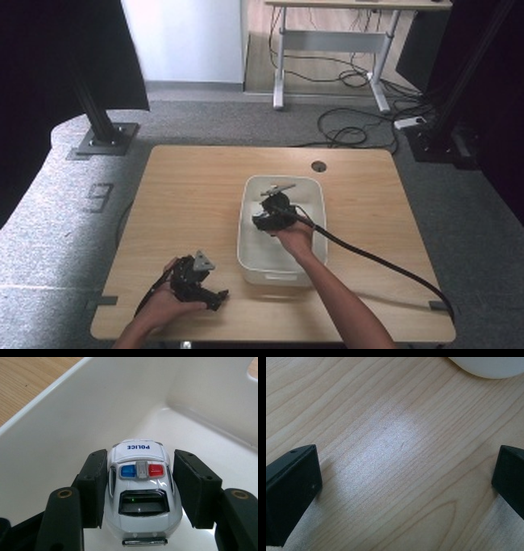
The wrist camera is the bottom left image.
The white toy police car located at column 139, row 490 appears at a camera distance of 7.6 centimeters.
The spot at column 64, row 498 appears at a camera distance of 6.4 centimeters.
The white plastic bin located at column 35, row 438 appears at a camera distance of 8.7 centimeters.
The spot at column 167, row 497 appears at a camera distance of 7.6 centimeters.
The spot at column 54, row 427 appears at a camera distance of 9.3 centimeters.
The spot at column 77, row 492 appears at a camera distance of 6.8 centimeters.
